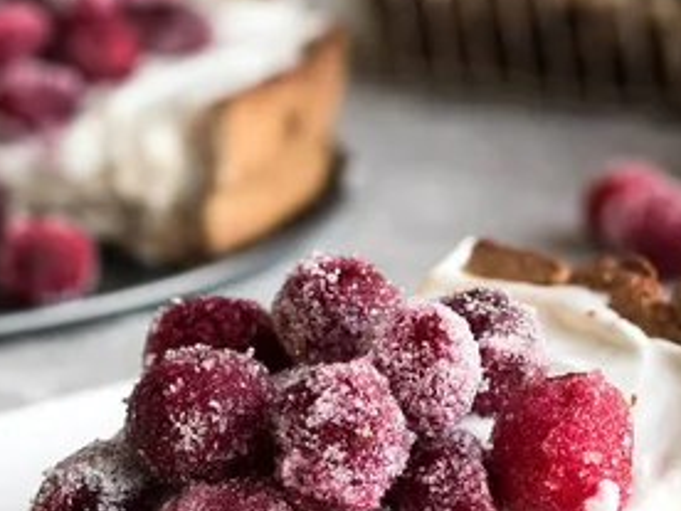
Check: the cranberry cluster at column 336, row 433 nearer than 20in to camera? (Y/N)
Y
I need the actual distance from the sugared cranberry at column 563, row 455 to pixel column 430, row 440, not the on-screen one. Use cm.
Approximately 1.6cm
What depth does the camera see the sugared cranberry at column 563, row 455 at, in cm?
Approximately 37.6cm
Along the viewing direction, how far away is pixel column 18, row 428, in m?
Approximately 0.435m
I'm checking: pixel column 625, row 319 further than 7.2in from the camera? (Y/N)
Y
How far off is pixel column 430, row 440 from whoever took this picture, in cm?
Approximately 38.3cm
